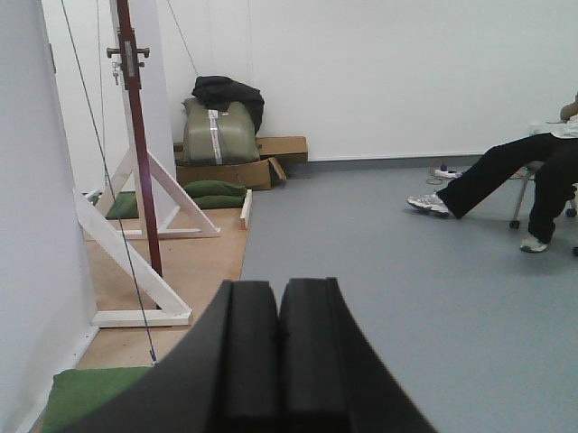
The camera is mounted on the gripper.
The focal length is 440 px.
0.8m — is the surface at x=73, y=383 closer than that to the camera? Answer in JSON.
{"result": false}
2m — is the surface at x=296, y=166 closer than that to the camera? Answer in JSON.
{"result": false}
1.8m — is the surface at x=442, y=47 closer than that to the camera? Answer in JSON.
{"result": false}
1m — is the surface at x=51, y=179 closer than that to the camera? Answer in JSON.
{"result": false}
